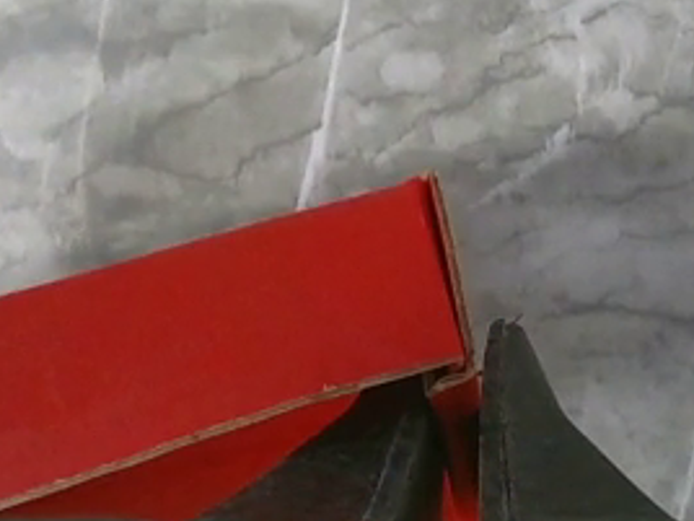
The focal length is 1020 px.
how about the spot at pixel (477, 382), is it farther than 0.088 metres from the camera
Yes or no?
Yes

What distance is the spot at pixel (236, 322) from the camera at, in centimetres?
The camera is 10.9 centimetres from the spot at pixel (236, 322).

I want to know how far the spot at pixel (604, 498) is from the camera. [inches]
I'd say 3.2 inches.

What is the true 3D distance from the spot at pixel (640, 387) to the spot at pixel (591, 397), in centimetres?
Approximately 0.9 centimetres.

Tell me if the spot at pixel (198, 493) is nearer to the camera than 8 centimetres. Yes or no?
No

